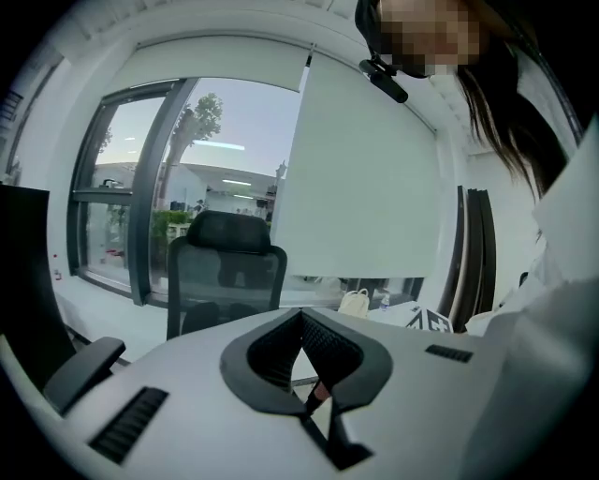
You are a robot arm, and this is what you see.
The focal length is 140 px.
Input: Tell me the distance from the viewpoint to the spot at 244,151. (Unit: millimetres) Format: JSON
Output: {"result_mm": 708}
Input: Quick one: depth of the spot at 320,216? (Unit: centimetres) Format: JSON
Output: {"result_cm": 82.2}
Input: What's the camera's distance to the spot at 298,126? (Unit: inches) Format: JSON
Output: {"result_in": 28.4}
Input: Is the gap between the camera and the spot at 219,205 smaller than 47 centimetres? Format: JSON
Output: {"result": false}
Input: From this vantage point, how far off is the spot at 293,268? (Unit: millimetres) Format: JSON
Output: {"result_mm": 804}
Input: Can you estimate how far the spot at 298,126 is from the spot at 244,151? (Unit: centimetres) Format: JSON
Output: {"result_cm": 35.6}
